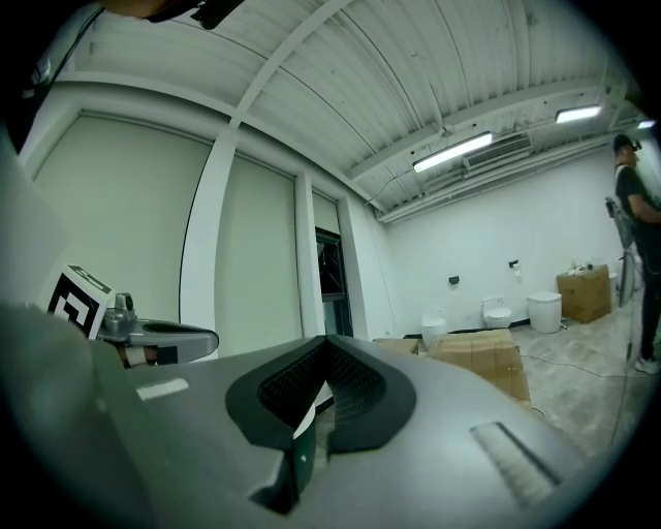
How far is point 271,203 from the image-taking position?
1.449 meters

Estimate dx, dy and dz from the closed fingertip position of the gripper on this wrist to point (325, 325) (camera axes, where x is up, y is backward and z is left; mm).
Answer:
(-778, -1750, 34)

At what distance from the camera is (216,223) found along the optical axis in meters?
0.890

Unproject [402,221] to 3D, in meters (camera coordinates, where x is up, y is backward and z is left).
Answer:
(0.764, -2.917, -1.472)

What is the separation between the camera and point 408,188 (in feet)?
8.206

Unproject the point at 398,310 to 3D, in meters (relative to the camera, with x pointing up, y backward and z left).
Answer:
(-0.889, -2.515, -1.205)

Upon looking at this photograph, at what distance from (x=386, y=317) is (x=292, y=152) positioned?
253.8 cm

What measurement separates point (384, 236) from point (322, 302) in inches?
73.07

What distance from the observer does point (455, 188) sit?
1.935 meters

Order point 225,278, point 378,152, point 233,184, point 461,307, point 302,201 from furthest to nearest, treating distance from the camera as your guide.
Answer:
point 461,307 → point 378,152 → point 302,201 → point 233,184 → point 225,278

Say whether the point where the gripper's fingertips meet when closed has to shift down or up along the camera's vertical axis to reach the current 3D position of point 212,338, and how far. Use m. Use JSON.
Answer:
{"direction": "down", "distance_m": 0.038}

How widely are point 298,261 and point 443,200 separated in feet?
8.881

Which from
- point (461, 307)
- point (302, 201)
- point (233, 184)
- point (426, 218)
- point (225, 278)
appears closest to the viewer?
point (225, 278)

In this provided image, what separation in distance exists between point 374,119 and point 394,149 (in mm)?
448

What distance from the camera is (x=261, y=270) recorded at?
123.6 centimetres

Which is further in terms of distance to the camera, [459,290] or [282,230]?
[459,290]

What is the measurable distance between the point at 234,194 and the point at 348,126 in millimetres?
1413

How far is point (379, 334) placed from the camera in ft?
6.303

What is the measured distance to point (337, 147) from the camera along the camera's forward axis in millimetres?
1694

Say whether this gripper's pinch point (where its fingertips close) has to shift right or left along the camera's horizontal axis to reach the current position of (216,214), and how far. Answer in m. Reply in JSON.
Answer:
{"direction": "left", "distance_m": 0.756}

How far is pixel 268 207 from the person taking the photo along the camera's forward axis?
55.61 inches

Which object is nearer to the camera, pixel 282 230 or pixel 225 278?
pixel 225 278

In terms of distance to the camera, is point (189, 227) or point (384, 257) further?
point (384, 257)

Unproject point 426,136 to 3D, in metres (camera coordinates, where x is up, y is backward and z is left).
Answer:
(1.397, -1.326, -1.103)

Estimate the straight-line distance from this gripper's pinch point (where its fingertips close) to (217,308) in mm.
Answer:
1159

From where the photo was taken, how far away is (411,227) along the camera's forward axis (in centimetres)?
277.6

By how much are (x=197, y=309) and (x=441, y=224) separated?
11.036ft
